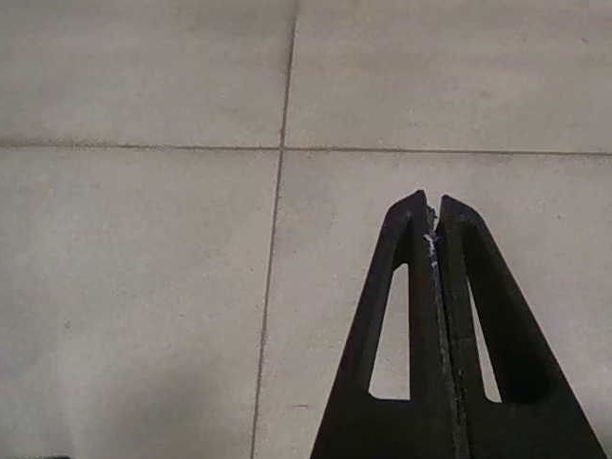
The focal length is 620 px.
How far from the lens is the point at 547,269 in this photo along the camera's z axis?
0.68 metres

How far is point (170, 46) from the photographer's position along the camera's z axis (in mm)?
847

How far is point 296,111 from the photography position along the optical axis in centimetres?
79.3

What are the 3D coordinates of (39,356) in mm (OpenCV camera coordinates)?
(-298, 144, 738)

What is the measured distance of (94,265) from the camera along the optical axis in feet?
2.50

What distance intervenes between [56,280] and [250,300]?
23.1cm

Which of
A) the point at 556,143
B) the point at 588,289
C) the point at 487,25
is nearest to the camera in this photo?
the point at 588,289

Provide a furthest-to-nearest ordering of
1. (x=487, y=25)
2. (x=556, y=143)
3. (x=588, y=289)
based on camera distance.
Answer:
(x=487, y=25)
(x=556, y=143)
(x=588, y=289)

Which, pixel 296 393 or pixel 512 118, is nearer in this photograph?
pixel 296 393

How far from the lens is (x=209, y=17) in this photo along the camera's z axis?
0.85 metres

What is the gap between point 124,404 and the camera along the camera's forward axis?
70.7cm

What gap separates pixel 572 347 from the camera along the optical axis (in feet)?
2.14

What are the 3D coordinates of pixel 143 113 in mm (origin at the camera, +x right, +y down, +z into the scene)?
(-202, -147, 821)

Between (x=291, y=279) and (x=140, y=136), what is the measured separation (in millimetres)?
271

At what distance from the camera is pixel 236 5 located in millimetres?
855

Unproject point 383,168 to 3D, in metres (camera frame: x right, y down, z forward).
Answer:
(0.095, -0.074, 0.753)

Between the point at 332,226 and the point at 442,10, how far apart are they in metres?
0.33

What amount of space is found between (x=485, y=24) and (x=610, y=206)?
11.31 inches

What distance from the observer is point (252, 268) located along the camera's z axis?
0.73 meters

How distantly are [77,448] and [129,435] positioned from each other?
0.189 ft

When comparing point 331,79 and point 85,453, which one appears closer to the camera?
point 85,453

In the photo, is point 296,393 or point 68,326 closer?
point 296,393

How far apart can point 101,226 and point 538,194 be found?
522mm
